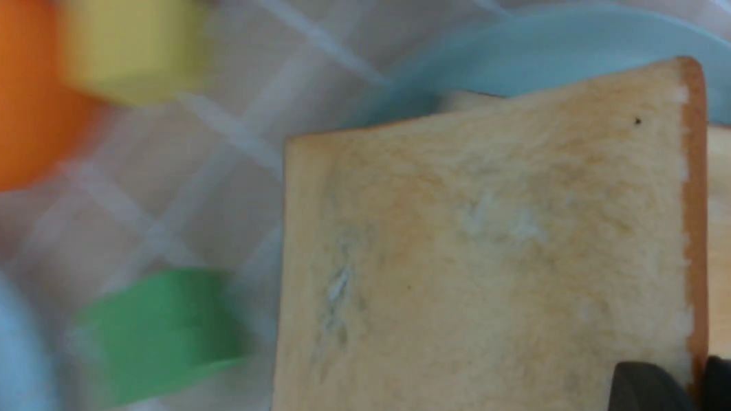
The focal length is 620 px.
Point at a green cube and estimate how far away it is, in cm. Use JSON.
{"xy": [161, 330], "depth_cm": 21.3}
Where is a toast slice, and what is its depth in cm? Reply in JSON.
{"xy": [474, 289], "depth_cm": 14.2}
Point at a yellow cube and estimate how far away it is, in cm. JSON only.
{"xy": [131, 48], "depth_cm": 22.7}
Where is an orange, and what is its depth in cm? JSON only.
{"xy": [27, 102], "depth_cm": 22.2}
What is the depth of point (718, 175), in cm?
19.8
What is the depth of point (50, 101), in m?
0.227
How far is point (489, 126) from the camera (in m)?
0.146
